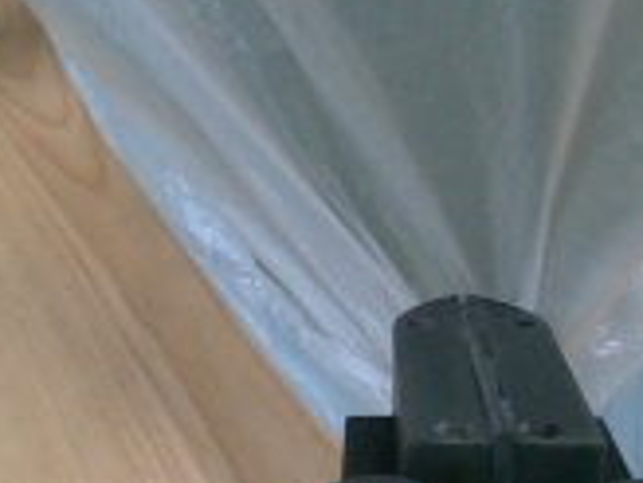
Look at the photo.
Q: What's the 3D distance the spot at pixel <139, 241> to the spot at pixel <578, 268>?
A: 132 millimeters.
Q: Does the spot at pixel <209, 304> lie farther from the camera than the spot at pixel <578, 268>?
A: Yep.
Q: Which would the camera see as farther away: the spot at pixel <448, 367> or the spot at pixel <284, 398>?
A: The spot at pixel <284, 398>.
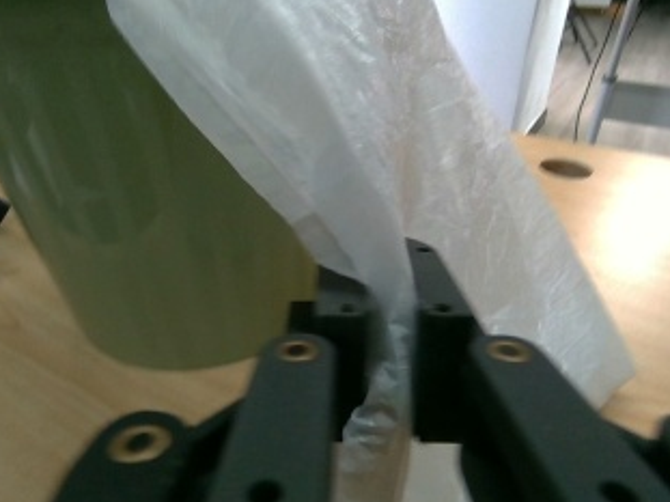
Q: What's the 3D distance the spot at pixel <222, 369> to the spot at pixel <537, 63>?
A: 1993 millimeters.
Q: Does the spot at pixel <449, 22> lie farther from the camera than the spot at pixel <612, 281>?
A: Yep.
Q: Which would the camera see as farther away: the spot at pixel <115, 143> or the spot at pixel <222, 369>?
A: The spot at pixel <222, 369>.
